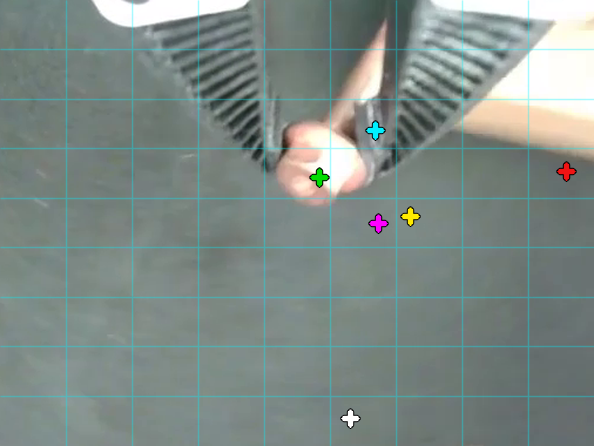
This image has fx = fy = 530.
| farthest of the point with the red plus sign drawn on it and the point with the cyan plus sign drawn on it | the point with the red plus sign drawn on it |
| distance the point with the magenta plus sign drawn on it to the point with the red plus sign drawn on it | 7.3 cm |
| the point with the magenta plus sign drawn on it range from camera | 18.2 cm |
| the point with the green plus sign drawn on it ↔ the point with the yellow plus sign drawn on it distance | 7.1 cm |
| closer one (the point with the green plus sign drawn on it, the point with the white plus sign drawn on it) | the point with the green plus sign drawn on it |
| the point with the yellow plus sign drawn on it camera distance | 18.3 cm |
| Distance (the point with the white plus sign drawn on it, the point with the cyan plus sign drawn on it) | 10.5 cm |
